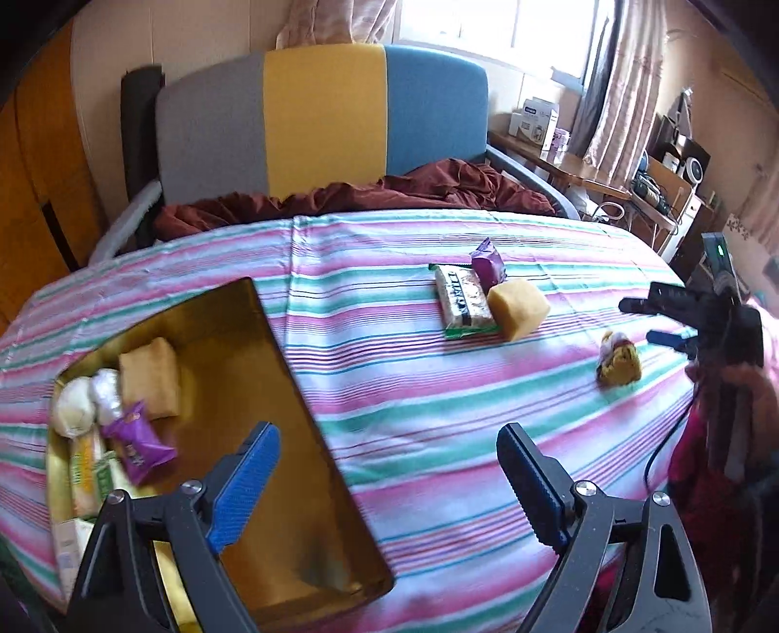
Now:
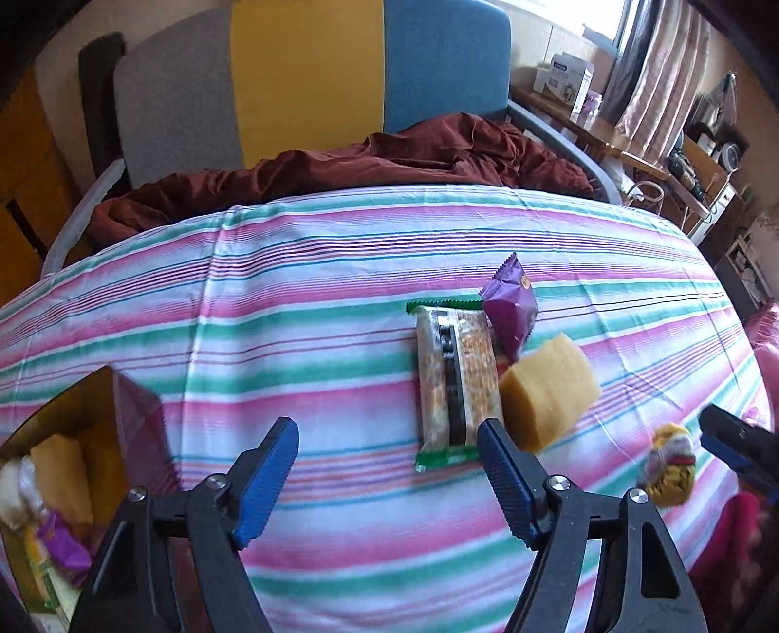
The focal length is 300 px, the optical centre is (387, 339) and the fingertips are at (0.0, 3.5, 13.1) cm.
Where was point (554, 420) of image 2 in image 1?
[522, 313]
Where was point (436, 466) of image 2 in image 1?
[457, 336]
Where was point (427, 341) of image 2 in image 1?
[442, 279]
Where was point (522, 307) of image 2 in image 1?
[495, 265]
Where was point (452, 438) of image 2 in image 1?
[464, 321]
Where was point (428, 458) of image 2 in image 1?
[451, 331]
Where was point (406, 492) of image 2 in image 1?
[441, 354]
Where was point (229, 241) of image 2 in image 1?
[302, 235]
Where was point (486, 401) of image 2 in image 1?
[479, 306]
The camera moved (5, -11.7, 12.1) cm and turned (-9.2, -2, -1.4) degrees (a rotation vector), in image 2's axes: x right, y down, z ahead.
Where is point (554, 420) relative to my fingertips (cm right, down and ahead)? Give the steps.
Same point in image 1: (522, 313)
Lens distortion: too large to triangulate
Depth ≈ 15.2 cm
Right of the camera ≈ 9.9 cm
Down from the camera ≈ 4.8 cm
Offset = (right, down, depth) - fingertips = (9.9, 4.8, 15.2) - (0.0, 3.5, 13.1) = (9.9, 1.3, 2.1) cm
Is that point where the fingertips would close? no
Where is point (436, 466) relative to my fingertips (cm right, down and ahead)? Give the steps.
Same point in image 1: (457, 336)
Lens distortion: small
With the camera's turn undone = (457, 336) rotated by (9.2, 2, 1.4) degrees = (470, 289)
Parallax in y = 289 - 466 = -177 px
Pixels from centre = 289 - 339 = -50 px
Depth = (focal length * move down - pixels from centre * move ahead) / parallax = (300 * (-11.7) - (-50) * 12.1) / (-177) = (-3510 - (-605)) / (-177) = -2905 / (-177) = 16.4 cm
Right of the camera ≈ 2.9 cm
Down from the camera ≈ 7.5 cm
Offset = (right, down, depth) - fingertips = (2.9, 7.5, 16.4) - (0.0, 3.5, 13.1) = (2.9, 4.0, 3.3) cm
Is that point where the fingertips would close? no
